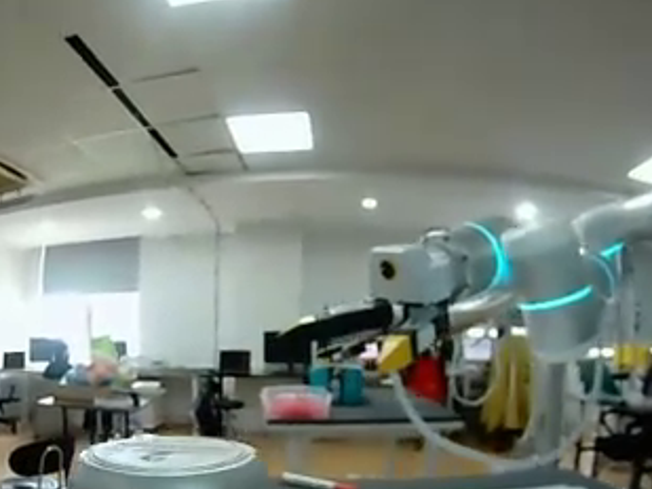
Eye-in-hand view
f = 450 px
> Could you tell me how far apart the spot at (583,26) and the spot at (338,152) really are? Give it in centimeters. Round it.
My estimate is 232 cm.
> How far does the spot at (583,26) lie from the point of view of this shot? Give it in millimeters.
1968 mm from the camera.
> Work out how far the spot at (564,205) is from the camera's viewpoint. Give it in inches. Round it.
Estimated at 176 in.
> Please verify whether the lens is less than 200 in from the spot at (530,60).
yes
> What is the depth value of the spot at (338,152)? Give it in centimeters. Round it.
It's 381 cm away.
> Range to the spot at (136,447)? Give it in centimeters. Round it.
That's 9 cm.
